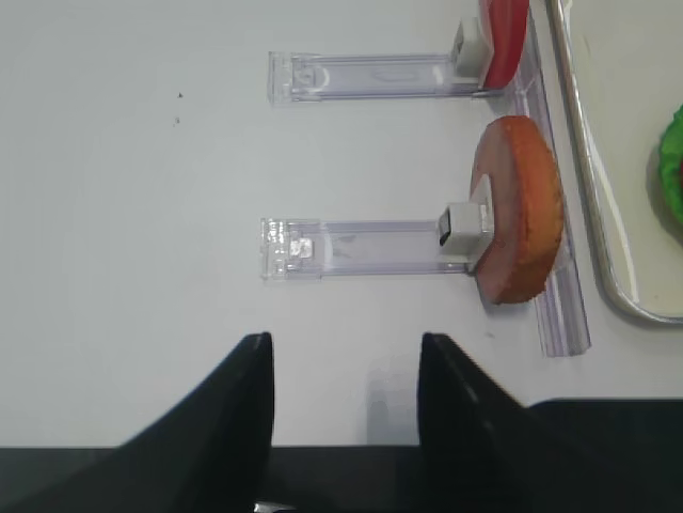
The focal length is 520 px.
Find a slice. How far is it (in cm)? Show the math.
Location: (513, 152)
Opposite edges: (511, 116), (523, 302)
Size in the image = √((523 - 511)² + (302 - 116)²) = 186 px
Actual size ≈ 9.1 cm
Distance = focal length × actual size / size in the image = 520 × 9.1 / 186 = 25.4 cm
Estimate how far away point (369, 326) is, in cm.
30.3
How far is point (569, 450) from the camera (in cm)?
7.2
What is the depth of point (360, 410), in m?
0.29
